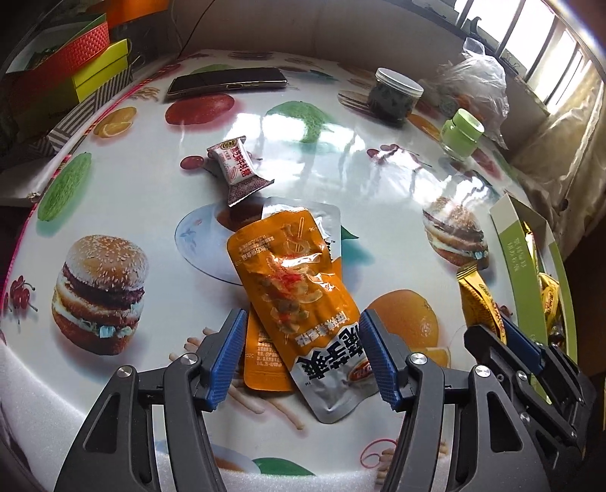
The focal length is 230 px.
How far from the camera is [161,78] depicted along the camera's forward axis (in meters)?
0.251

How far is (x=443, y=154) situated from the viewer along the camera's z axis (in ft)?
0.835

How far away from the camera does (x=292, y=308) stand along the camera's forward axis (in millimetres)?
116

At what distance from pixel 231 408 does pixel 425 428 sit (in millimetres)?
98

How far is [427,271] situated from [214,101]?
285 millimetres

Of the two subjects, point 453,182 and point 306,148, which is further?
point 453,182

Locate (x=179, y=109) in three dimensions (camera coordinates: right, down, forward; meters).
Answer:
(-0.142, -0.169, 0.206)

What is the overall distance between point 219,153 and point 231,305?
113 millimetres

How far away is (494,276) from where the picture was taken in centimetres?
17.4

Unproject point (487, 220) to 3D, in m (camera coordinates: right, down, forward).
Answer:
(0.223, -0.040, 0.210)

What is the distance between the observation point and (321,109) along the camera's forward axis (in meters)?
0.241

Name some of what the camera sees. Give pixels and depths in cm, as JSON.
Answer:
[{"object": "orange pouch", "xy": [291, 280], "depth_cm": 11.9}]

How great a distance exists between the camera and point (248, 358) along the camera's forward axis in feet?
0.360

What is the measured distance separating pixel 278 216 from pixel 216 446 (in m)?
0.138

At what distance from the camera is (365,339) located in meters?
0.104

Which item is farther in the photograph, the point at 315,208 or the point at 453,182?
the point at 453,182

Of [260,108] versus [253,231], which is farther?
[260,108]

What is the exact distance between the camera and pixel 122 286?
11.7 centimetres
